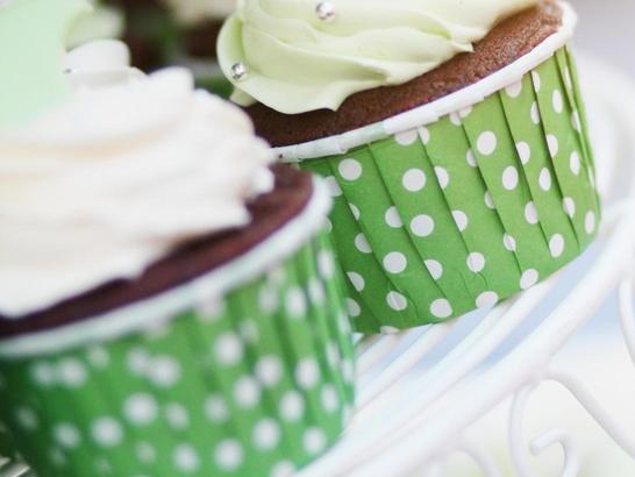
How long is the chocolate cake base at (419,87) please? Give it in inches. Use a full sentence.
=> Taking its longest dimension, the chocolate cake base at (419,87) measures about 2.3 inches.
Would the green polka dot cupcake liner at (462,193) make it through a 3 inches-wide passage?
=> yes
Quick check: how far is the green polka dot cupcake liner at (462,193) from the chocolate cake base at (419,87)? Give it in inches. Use a full sentence.
=> The distance from the green polka dot cupcake liner at (462,193) to the chocolate cake base at (419,87) is 0.8 inches.
